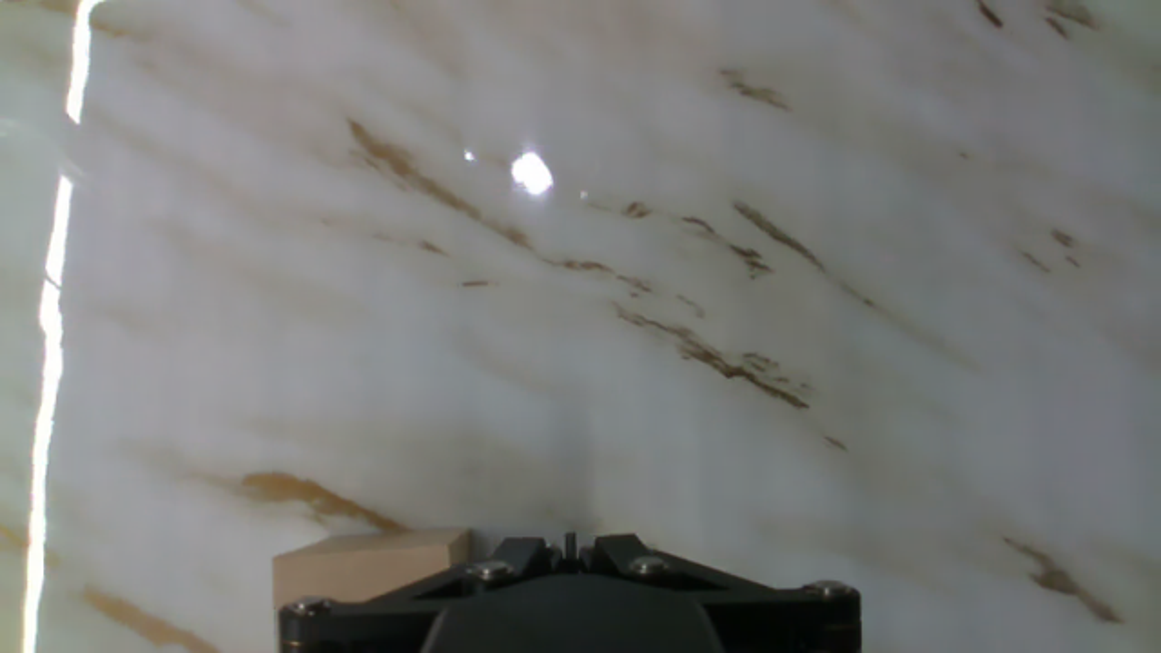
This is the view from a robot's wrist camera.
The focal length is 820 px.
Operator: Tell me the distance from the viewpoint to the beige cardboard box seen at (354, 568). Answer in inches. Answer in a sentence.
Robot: Looking through the camera, the beige cardboard box seen at (354, 568) is about 10.4 inches away.
